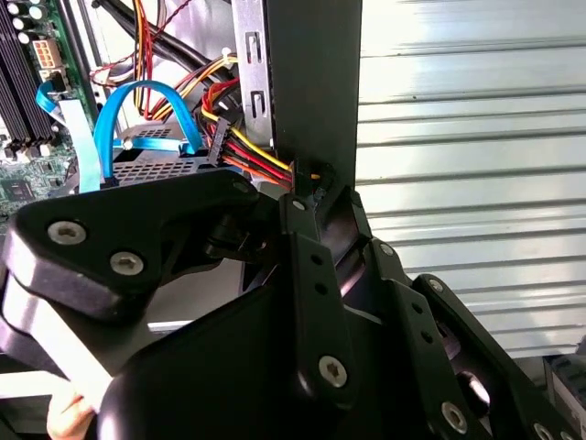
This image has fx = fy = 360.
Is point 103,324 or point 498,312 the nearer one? Point 103,324
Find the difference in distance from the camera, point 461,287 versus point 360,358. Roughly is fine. 366 mm
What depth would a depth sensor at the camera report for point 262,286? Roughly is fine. 90 mm
